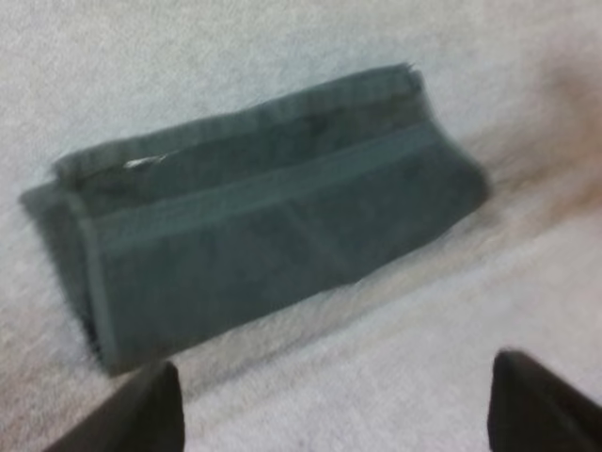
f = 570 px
(1) Estimate the towel's real width, not how big it looks in the image.
Solution: Roughly 14 cm.
(2) Where along the depth axis is the towel, counting from the camera?
Solution: Roughly 38 cm.
